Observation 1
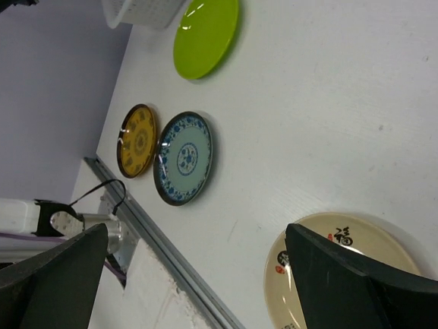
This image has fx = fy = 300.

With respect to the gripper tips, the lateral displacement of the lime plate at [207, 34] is 18 mm right.
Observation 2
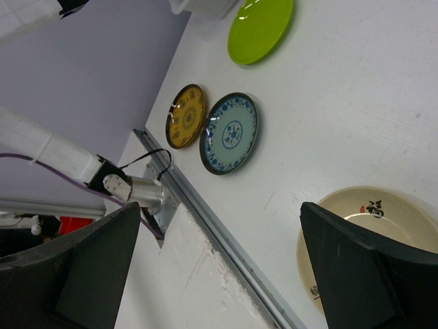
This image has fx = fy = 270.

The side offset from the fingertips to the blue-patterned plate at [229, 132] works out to 18 mm right.
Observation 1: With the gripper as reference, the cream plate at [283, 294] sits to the right.
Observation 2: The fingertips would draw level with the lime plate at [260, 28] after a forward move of 420 mm.
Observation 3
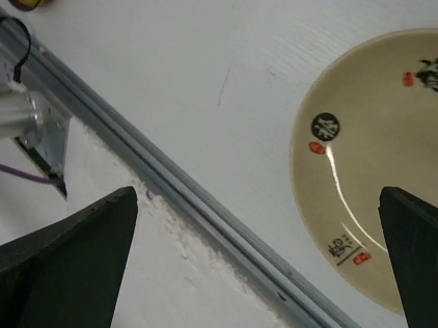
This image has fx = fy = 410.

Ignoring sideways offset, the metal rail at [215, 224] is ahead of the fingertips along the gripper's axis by 82 mm.
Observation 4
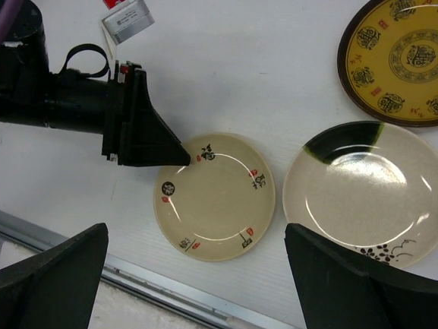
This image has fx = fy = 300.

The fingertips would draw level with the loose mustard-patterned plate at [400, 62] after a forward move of 209 mm.
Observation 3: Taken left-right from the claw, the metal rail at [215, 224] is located 34 mm left.
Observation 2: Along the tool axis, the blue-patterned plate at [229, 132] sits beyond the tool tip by 288 mm.
